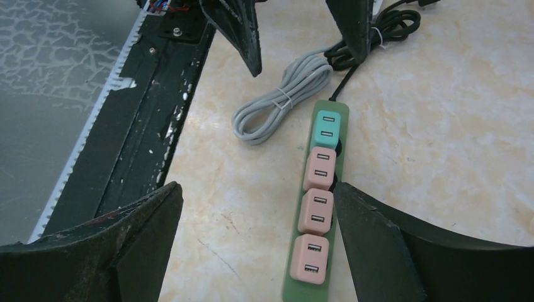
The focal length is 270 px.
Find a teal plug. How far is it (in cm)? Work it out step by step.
Position in the image: (325, 134)
Edges: (313, 129), (339, 133)
Size in pixels = sqrt((339 - 313)^2 + (133 - 129)^2) = 26 px
True size: about 2.7 cm
Depth = focal length * true size / size in pixels = 270 * 2.7 / 26 = 28.0 cm
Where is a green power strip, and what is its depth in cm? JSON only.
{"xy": [297, 287], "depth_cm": 27.8}
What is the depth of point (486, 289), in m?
0.05
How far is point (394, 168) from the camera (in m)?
0.35
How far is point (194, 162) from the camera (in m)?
0.36
